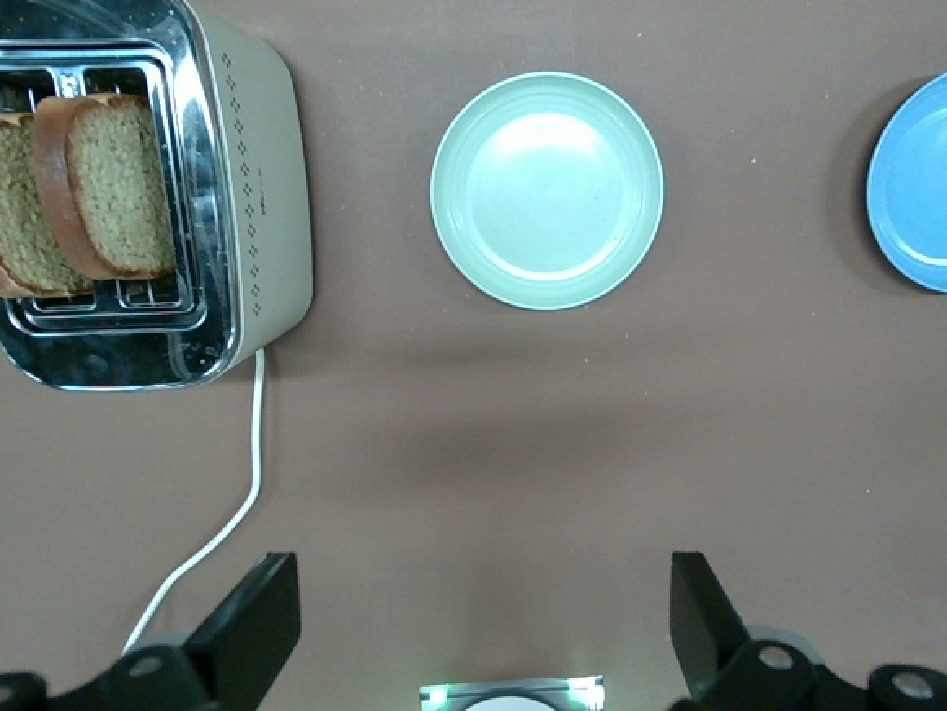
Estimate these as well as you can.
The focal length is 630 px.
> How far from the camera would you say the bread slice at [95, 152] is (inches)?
13.6in
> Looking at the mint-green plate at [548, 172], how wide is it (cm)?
19.9cm
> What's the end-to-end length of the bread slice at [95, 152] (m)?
0.100m
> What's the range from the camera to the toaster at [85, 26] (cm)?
35.2cm
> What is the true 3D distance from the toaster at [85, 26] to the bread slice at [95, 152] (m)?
0.073m
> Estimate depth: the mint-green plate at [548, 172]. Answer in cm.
55.3cm
